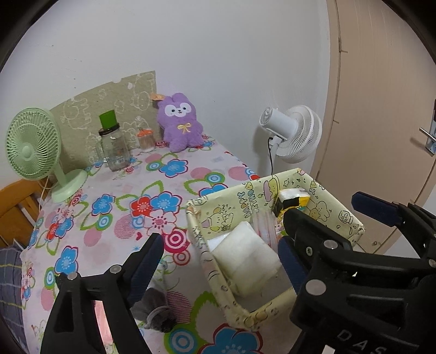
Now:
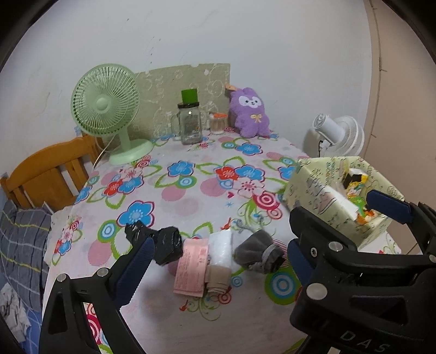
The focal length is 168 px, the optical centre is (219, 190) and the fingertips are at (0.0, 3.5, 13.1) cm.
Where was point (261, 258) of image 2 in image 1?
[146, 322]
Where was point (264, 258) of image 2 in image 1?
[148, 322]
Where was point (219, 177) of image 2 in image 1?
[132, 214]
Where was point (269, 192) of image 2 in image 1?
[179, 228]
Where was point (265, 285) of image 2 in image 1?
[164, 342]
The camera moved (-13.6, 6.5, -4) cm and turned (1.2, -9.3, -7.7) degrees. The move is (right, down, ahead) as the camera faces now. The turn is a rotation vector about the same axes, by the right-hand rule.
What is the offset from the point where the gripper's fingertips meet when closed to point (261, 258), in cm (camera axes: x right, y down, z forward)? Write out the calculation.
In image 1: (146, 322)
Lens distortion: too large to triangulate
Depth: about 19.2 cm
Right of the camera: about 5.2 cm
Down from the camera: about 8.5 cm
From the fingertips = (right, down, depth) - fingertips = (5.2, 8.5, 19.2) - (0.0, 3.5, 13.1) = (5.2, 5.0, 6.1) cm
Would the fingertips close on that exact spot? no
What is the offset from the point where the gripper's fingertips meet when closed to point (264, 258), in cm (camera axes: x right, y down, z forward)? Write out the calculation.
In image 1: (148, 322)
Lens distortion: too large to triangulate
Depth: about 18.9 cm
Right of the camera: about 5.5 cm
Down from the camera: about 8.3 cm
From the fingertips = (right, down, depth) - fingertips = (5.5, 8.3, 18.9) - (0.0, 3.5, 13.1) = (5.5, 4.8, 5.8) cm
Would the fingertips close on that exact spot? no
